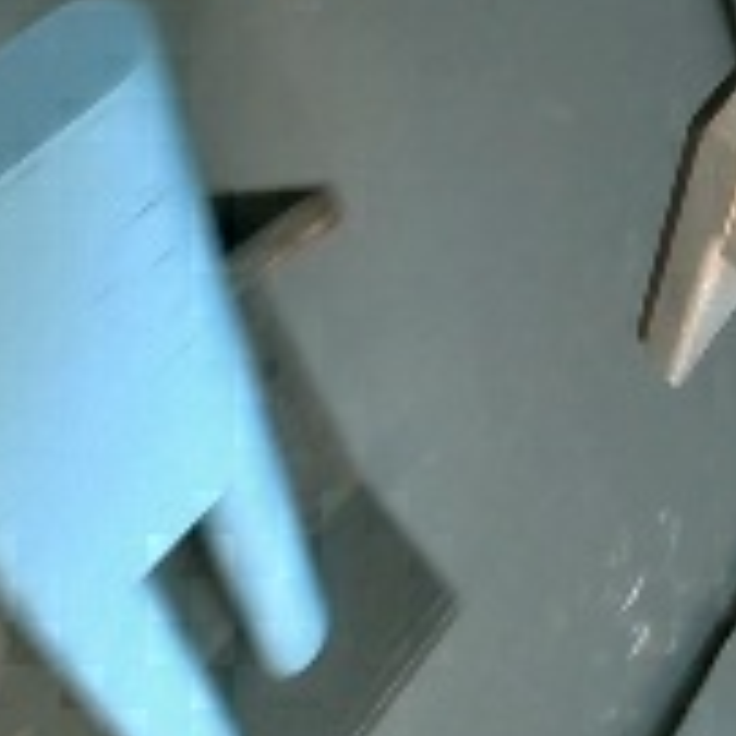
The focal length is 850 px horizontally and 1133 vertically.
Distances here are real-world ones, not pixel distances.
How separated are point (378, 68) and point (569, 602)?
15.9cm

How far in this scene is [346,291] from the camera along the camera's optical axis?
0.838 ft

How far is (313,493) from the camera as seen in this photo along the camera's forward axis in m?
0.249

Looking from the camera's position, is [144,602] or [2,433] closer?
[2,433]

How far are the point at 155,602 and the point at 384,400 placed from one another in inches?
4.10

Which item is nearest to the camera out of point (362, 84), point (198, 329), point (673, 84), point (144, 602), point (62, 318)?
point (62, 318)

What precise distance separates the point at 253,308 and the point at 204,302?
91 millimetres

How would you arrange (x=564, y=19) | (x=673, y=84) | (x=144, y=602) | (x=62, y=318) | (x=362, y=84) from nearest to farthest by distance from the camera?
1. (x=62, y=318)
2. (x=144, y=602)
3. (x=362, y=84)
4. (x=564, y=19)
5. (x=673, y=84)

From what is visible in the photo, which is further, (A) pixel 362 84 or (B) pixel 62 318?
(A) pixel 362 84

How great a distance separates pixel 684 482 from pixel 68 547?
0.832 feet

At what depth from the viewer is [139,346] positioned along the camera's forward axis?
0.454 feet

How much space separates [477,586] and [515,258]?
83 mm

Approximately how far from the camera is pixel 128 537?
0.158 metres

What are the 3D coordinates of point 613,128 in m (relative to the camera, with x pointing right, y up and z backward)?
(0.090, 0.066, -0.300)

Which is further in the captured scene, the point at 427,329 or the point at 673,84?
the point at 673,84

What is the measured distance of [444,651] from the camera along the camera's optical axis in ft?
0.931

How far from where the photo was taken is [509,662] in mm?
297

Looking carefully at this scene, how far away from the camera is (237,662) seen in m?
0.237

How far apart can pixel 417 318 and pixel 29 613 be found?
0.471ft

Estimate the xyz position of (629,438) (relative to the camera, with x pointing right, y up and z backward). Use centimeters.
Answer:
(9.9, -2.0, -31.6)

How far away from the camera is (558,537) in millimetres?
303

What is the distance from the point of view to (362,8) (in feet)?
0.819

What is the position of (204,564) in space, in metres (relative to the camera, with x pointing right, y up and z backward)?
(-0.043, -0.039, -0.235)
